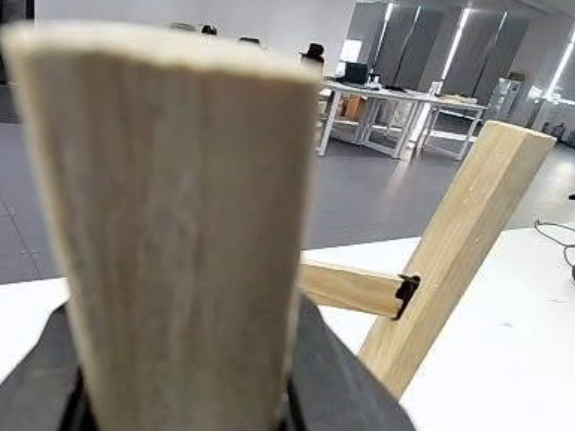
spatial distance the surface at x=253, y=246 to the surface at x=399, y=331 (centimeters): 17
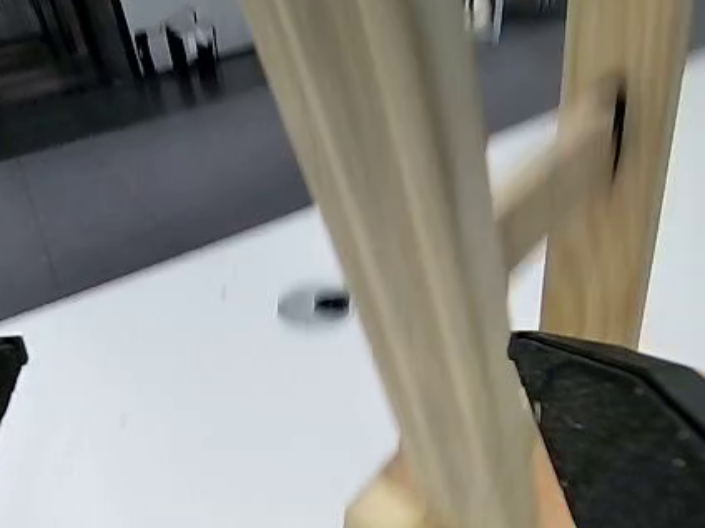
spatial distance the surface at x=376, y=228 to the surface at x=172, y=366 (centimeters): 27
